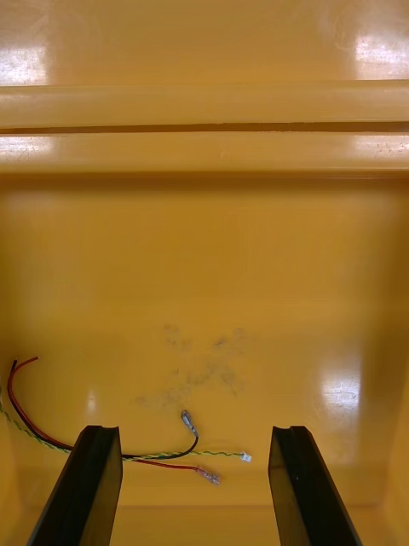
extra depth of the spot at pixel x=222, y=376 over the spot at pixel x=145, y=47	6.2 cm
the spot at pixel x=265, y=390 camera distance	24.6 cm
the spot at pixel x=311, y=196 range from camera	20.5 cm
straight-line distance the spot at pixel x=65, y=140 to the spot at pixel x=316, y=356	20.6 cm
